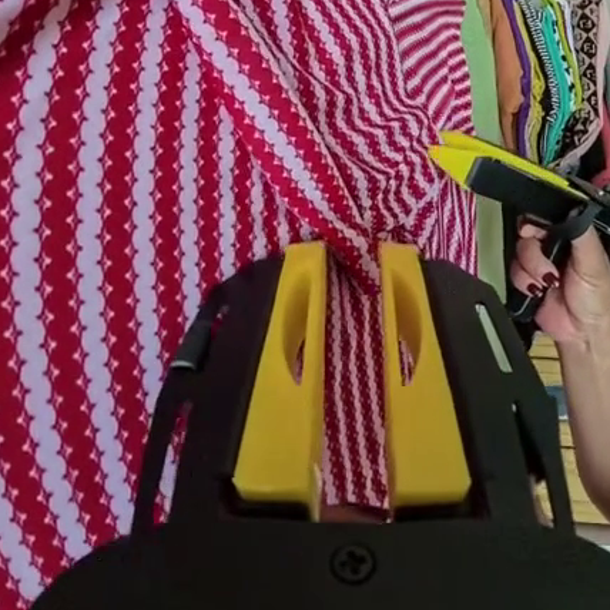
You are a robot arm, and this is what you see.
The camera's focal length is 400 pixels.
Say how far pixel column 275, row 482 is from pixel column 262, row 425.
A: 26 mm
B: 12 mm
B: 12 mm
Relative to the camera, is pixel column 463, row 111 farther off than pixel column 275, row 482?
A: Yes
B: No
A: Yes
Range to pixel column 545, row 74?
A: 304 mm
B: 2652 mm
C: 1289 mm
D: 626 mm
D: 626 mm
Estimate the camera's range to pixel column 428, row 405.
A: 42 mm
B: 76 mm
B: 76 mm
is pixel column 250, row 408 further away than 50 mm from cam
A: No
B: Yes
B: Yes
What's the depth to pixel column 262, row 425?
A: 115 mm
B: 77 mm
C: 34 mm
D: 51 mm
B: 77 mm
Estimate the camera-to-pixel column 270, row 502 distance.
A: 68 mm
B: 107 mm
A: 68 mm
